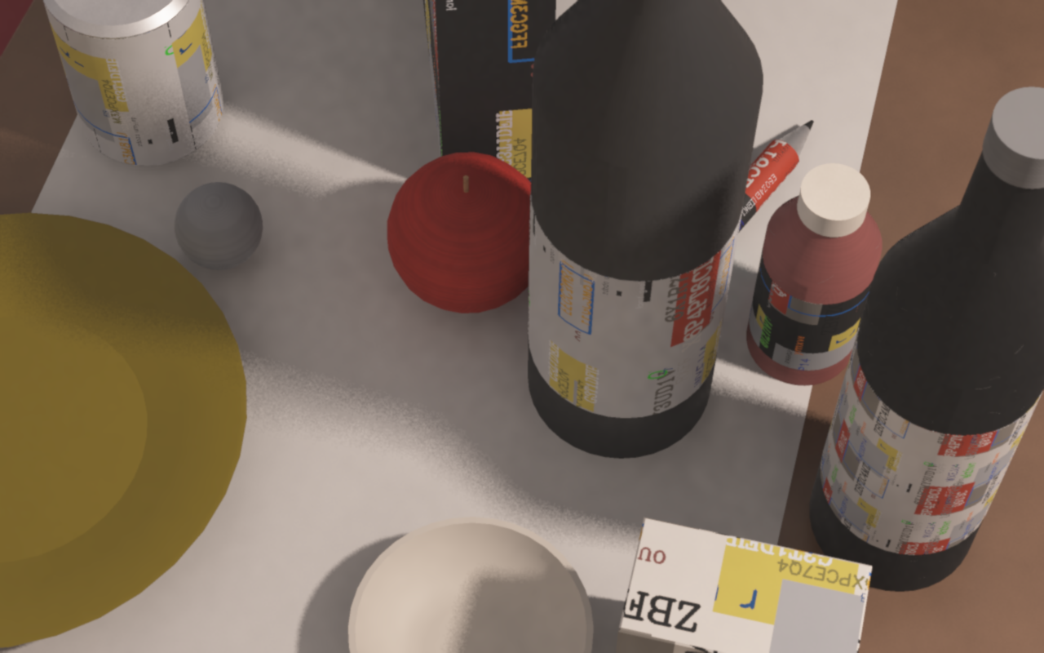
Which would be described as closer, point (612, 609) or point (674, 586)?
point (674, 586)

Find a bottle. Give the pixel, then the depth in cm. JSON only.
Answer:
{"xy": [814, 278], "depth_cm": 89.3}

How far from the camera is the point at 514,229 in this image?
93.9cm

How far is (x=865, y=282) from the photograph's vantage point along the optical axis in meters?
0.903

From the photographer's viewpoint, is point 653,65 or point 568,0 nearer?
point 653,65

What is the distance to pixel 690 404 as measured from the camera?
3.046 feet

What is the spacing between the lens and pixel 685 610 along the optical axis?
81.3 centimetres

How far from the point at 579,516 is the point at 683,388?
0.080 metres

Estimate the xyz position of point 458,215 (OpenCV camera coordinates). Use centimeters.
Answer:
(-2.9, -5.1, 93.4)

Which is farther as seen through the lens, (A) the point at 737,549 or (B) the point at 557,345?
(B) the point at 557,345

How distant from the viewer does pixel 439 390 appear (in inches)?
38.04

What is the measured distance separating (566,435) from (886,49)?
0.958 ft

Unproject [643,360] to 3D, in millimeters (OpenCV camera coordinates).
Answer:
(52, 15, 870)

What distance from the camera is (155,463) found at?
3.077ft

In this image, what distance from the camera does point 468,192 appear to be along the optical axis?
36.97 inches

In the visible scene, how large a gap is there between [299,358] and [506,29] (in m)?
0.189

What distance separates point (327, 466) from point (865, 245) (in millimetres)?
268

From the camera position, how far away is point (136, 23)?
94.0 cm
